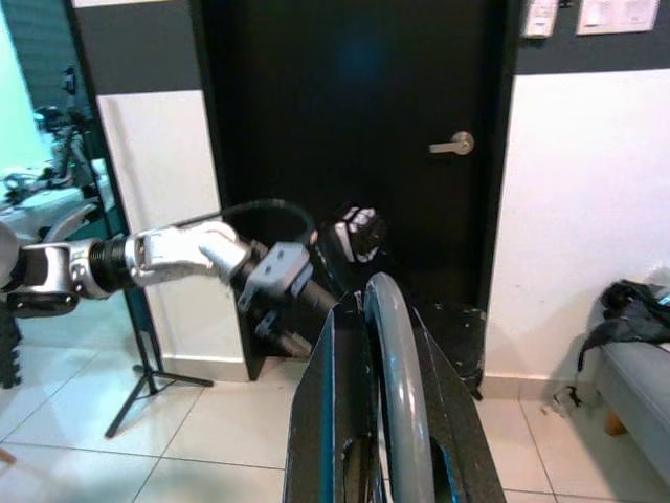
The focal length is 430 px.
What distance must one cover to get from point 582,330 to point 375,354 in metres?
1.405

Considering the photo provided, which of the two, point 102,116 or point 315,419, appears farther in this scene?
point 102,116

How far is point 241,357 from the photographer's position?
4.955ft

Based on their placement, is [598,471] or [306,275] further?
[598,471]

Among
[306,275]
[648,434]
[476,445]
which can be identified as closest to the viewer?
[476,445]

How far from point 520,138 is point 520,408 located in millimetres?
827

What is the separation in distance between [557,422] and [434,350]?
143.9cm

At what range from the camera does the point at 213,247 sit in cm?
44.1

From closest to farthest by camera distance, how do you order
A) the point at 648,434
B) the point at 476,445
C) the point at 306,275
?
the point at 476,445 < the point at 306,275 < the point at 648,434

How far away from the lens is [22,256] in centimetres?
42.8

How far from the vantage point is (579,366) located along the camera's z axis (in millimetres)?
1174

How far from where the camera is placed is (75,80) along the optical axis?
1112 millimetres

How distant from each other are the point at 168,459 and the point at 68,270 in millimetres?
1044

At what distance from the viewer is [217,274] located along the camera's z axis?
0.448m

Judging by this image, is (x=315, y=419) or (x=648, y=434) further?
(x=648, y=434)

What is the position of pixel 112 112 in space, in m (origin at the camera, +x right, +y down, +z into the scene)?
(-0.628, -0.377, 1.203)

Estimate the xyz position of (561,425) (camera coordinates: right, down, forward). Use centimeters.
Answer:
(68.2, 53.9, 125.0)

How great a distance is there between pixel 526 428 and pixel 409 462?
141.6 centimetres

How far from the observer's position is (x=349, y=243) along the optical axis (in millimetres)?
1037

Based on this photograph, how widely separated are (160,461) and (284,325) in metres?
1.134

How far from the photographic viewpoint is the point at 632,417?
3.395 ft

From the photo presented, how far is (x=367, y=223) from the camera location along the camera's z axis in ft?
3.533

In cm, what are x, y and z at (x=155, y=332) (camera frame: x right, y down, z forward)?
(-63.0, 31.0, 149.8)
